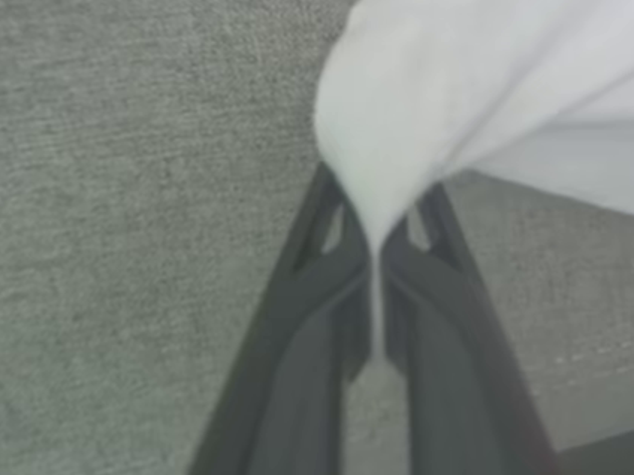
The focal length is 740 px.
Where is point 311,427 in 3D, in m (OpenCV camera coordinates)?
(0.000, 0.016, 0.067)

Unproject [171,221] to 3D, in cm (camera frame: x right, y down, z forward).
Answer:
(-2.6, -0.3, 14.2)

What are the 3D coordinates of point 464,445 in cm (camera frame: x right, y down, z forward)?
(1.3, 1.8, 6.6)

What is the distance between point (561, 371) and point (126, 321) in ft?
0.292

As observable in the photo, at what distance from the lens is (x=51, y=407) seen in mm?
144

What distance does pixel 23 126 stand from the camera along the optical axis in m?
0.139

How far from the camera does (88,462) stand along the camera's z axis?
14.6cm

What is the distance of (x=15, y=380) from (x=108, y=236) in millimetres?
29

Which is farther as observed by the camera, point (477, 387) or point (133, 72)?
point (133, 72)

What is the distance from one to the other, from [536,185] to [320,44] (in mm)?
54

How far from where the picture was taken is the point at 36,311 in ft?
0.466

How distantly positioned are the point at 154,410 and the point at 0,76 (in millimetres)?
67

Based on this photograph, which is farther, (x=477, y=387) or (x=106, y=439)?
(x=106, y=439)

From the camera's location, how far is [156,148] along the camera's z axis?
0.140m

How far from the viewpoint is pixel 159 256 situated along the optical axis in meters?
0.142

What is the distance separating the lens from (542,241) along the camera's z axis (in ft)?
0.511

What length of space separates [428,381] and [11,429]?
99 mm

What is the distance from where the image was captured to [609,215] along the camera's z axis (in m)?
0.158

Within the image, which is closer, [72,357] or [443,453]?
[443,453]

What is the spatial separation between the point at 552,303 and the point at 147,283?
8.3 cm

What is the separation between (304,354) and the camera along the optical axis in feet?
0.237
